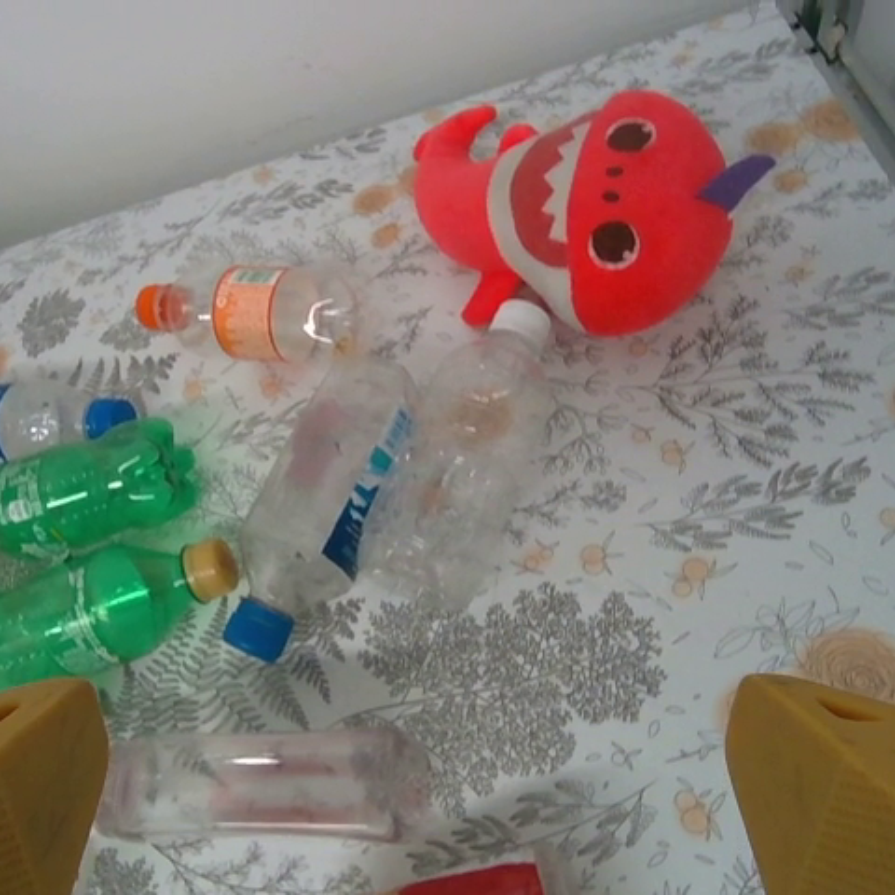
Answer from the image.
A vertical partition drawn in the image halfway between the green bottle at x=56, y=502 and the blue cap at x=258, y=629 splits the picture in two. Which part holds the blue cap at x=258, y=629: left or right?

right

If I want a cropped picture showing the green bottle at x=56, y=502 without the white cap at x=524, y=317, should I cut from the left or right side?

right

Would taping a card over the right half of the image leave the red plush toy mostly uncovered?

no

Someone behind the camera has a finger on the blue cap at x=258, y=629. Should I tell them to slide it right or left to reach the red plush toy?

right

